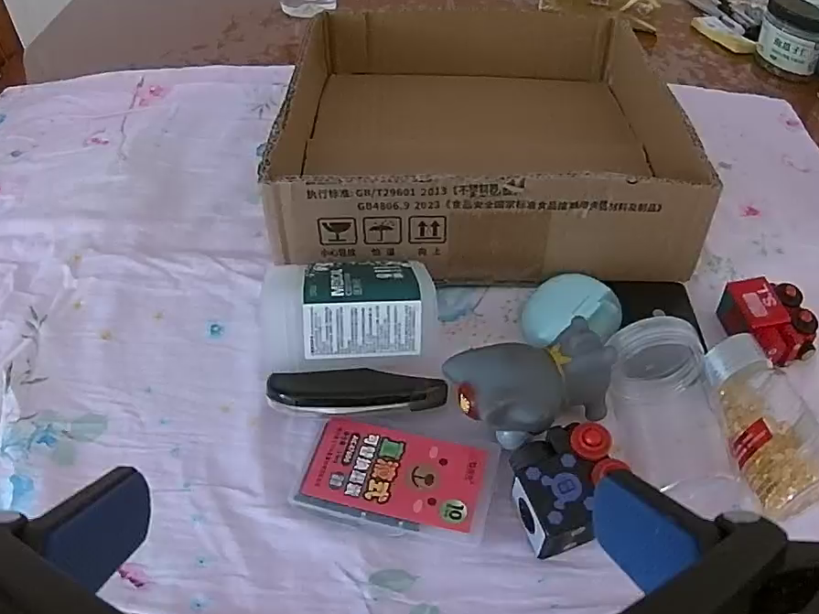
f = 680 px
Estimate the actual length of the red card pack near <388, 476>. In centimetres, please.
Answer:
7.9
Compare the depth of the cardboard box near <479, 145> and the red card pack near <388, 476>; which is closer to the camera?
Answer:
red card pack
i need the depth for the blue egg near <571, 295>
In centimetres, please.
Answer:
35.7
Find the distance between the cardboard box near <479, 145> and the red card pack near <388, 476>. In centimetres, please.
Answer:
26.1
